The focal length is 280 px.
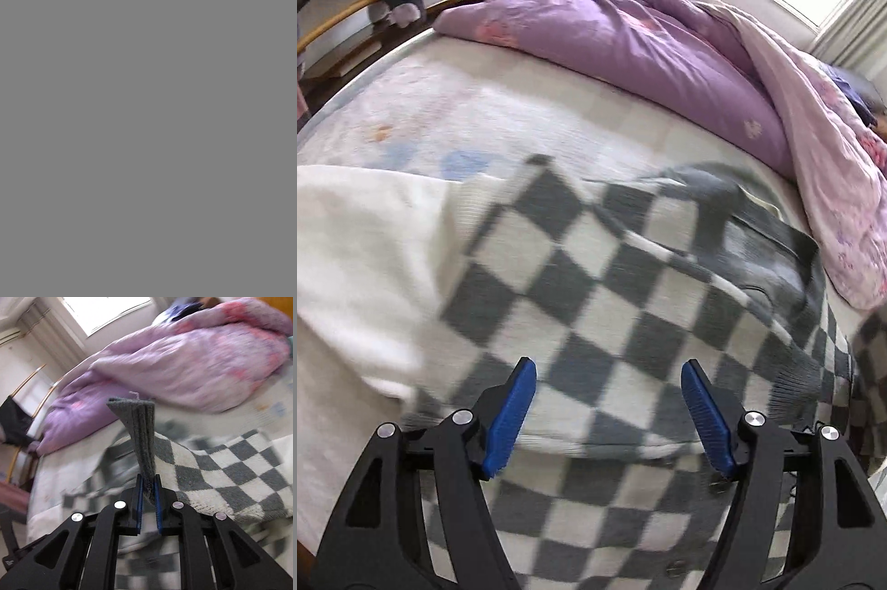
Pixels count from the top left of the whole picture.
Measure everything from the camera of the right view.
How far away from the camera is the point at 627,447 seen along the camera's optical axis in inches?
7.96

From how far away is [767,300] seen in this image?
10.43 inches

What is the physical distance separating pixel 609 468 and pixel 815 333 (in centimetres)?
30.0

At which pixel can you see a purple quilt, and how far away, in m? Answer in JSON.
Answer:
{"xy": [654, 68], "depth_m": 0.327}

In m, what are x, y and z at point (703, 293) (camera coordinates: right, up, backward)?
(0.106, 0.002, -0.249)

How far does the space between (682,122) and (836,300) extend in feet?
1.396

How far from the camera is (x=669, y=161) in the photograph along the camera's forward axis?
33.9cm

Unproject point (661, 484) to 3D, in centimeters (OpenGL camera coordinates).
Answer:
(5.9, -17.0, -20.2)

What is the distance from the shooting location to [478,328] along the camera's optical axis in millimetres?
191

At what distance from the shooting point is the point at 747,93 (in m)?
0.340

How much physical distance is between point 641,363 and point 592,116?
0.331m

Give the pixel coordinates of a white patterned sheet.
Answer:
[302,370]

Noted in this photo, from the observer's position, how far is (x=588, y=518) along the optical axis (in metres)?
0.183

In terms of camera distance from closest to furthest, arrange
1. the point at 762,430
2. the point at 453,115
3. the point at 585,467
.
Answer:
the point at 762,430
the point at 585,467
the point at 453,115

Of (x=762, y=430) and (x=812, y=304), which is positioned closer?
(x=762, y=430)

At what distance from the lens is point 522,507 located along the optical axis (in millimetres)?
173

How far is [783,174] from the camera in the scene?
0.397 metres

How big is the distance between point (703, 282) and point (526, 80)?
1.302 ft

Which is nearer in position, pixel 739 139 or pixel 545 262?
pixel 545 262

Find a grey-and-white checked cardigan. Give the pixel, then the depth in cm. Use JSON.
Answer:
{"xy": [608, 309], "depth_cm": 22.9}
